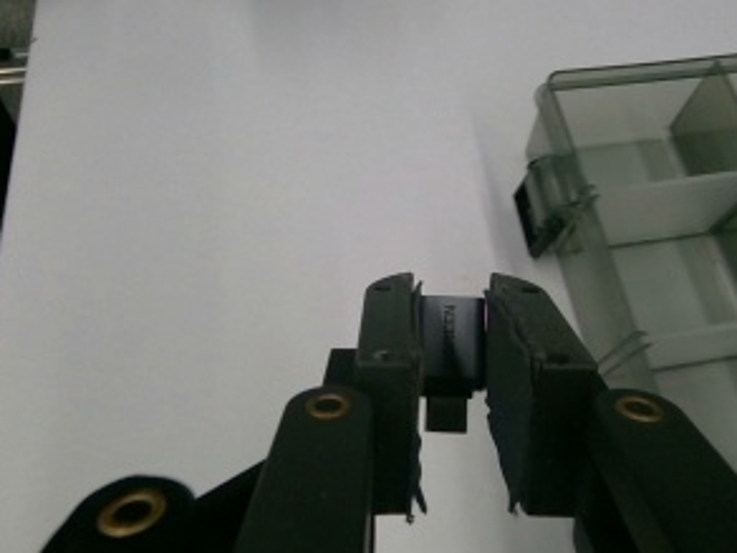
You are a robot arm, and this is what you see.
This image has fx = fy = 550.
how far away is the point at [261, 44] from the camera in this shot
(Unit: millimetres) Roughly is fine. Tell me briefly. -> Maybe 255 mm.
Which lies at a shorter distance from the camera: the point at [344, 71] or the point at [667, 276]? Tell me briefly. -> It's the point at [667, 276].
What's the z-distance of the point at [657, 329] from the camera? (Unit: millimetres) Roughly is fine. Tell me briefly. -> Around 190 mm.
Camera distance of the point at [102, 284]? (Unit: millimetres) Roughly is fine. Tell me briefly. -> Roughly 207 mm from the viewpoint.
